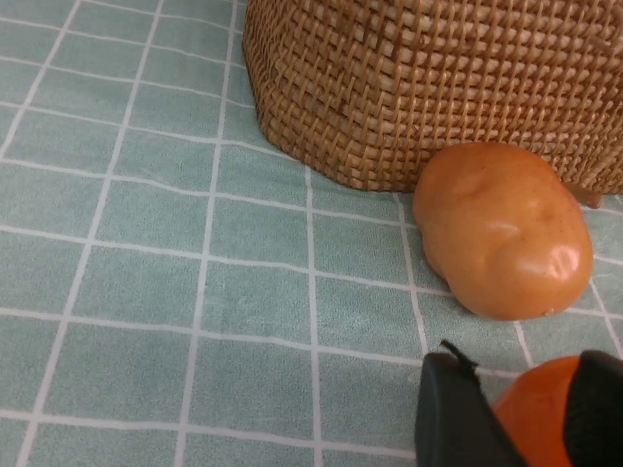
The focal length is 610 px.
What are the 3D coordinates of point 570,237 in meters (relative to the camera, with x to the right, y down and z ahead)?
(0.103, 0.002, 0.252)

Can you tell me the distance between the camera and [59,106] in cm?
31.3

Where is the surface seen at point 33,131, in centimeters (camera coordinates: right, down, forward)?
(-13.5, -5.0, 29.5)

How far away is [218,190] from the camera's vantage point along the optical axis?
0.981ft

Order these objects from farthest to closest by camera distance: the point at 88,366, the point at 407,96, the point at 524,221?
the point at 407,96
the point at 524,221
the point at 88,366

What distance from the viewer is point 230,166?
314 mm

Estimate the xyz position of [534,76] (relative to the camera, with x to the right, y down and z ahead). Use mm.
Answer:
(104, -74, 296)

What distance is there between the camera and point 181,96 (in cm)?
34.8

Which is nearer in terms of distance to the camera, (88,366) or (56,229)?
(88,366)

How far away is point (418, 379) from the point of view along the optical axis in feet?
0.81

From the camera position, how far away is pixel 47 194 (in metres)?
0.27

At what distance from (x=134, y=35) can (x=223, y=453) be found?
0.912ft

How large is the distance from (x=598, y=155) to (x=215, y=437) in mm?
258

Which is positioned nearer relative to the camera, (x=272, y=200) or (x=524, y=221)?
(x=524, y=221)

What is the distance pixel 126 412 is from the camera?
20.7cm

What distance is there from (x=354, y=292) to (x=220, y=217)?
0.07m

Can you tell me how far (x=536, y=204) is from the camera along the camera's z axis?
0.25m

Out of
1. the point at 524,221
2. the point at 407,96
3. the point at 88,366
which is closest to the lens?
the point at 88,366

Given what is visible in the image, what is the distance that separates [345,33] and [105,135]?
0.13m

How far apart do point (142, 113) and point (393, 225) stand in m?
0.15

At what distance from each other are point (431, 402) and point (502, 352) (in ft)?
0.60

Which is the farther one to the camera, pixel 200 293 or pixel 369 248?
pixel 369 248

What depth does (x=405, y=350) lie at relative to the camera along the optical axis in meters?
0.26
